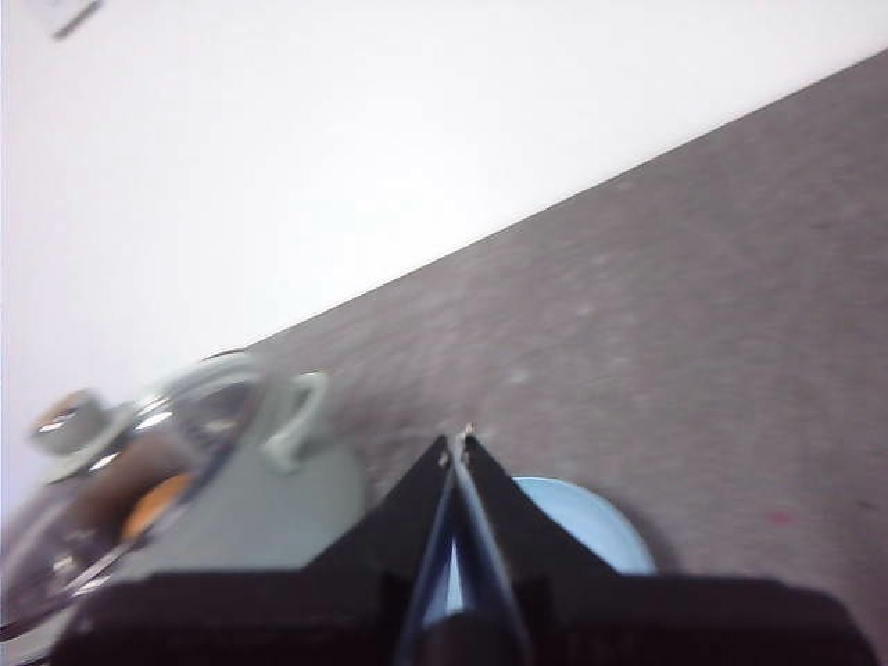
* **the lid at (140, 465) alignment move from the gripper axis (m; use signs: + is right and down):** [-0.243, 0.202]
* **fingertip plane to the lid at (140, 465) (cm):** 30.3
